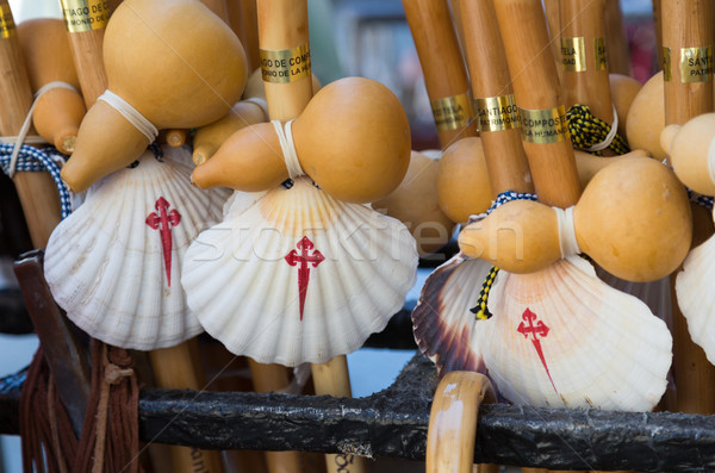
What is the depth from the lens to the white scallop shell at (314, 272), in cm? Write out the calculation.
Edge pixels: (182, 272), (416, 272)
True size parallel to the image plane ≈ 15.6 cm
Apparent size = 416 − 182 = 234 px
Focal length ≈ 740 px
Depth = focal length × true size / apparent size = 740 × 15.6 / 234 = 49.3 cm
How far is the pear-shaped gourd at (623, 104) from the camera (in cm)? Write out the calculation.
Edge pixels: (637, 80), (620, 132)
True size parallel to the image plane ≈ 3.8 cm
Apparent size = √((637 − 620)² + (132 − 80)²) = 55 px
Depth = focal length × true size / apparent size = 740 × 3.8 / 55 = 51.1 cm
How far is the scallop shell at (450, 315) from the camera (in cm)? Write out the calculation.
Edge pixels: (454, 256), (450, 372)
True size parallel to the image plane ≈ 7.8 cm
Apparent size = √((454 − 450)² + (372 − 256)²) = 116 px
Depth = focal length × true size / apparent size = 740 × 7.8 / 116 = 49.8 cm
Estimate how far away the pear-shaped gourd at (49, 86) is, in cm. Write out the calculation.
Edge pixels: (42, 18), (65, 154)
True size parallel to the image plane ≈ 9.9 cm
Apparent size = √((65 − 42)² + (154 − 18)²) = 138 px
Depth = focal length × true size / apparent size = 740 × 9.9 / 138 = 53.1 cm
